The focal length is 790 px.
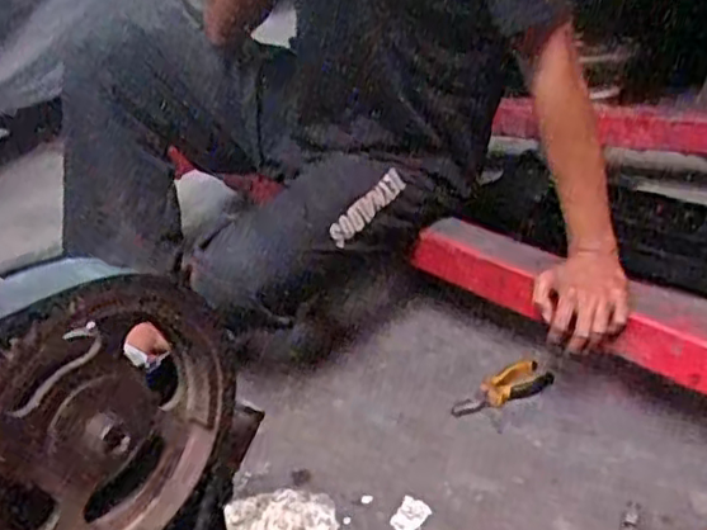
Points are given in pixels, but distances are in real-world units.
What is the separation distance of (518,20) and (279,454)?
0.617 meters

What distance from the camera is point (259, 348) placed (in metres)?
1.230

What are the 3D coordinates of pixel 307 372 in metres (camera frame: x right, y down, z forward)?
(-0.070, 0.165, 1.208)

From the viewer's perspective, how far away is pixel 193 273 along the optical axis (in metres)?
1.223

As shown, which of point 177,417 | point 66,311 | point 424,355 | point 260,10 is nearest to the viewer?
point 66,311

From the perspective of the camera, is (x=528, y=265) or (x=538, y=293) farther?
(x=528, y=265)

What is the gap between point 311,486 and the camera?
1.011m

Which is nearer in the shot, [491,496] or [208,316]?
[491,496]

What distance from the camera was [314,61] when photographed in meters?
1.080

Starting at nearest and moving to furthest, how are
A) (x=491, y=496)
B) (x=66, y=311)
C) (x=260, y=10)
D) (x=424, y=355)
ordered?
(x=66, y=311) → (x=491, y=496) → (x=260, y=10) → (x=424, y=355)

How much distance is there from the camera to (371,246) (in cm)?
114.6

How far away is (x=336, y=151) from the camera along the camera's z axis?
112.9 centimetres

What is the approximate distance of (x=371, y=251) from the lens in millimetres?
1155

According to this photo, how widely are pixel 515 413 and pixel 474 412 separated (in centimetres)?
5.7

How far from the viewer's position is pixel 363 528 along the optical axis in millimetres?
950

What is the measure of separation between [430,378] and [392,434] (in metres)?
0.121

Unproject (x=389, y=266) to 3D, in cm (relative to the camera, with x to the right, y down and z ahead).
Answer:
(5.4, 0.3, 120.5)

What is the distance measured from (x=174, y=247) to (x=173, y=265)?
0.111 ft

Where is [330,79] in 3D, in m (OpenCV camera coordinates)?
(-0.032, -0.257, 1.089)

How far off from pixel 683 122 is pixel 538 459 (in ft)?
2.663

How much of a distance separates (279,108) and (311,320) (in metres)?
0.332

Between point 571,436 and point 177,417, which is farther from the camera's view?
point 571,436

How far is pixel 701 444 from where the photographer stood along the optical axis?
3.302 feet
